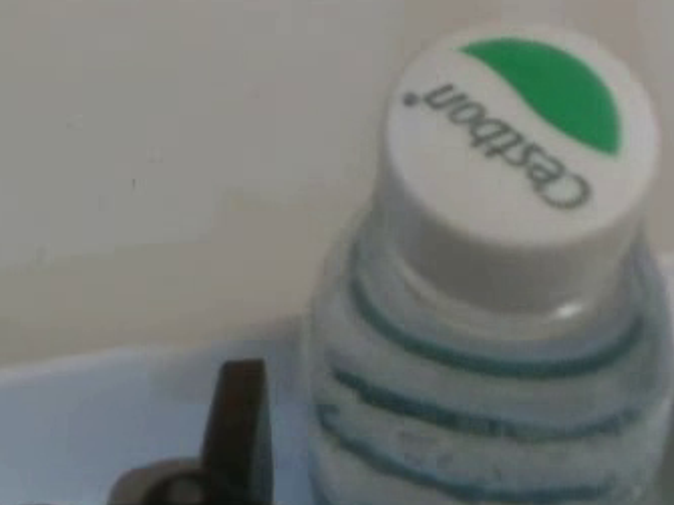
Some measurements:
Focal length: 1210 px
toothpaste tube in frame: NO.
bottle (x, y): 508,320
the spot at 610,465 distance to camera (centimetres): 18.0
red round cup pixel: No red round cup visible.
